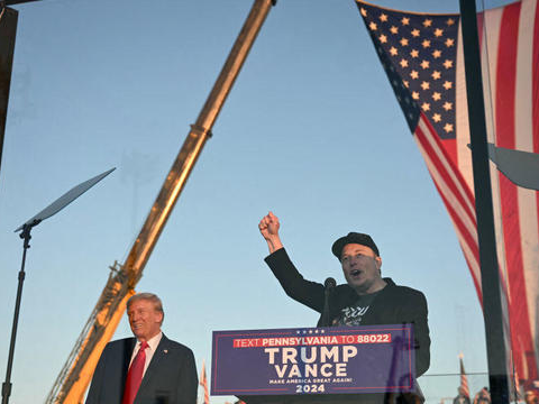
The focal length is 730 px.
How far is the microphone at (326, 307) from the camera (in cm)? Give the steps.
Edge pixels: (331, 277), (325, 326)
Actual size across the line of sight: about 29.5 cm
Size in pixels = sqrt((331 - 325)^2 + (326 - 277)^2) = 49 px
Distance from the camera = focal length * actual size / size in pixels = 730 * 29.5 / 49 = 439.5 cm
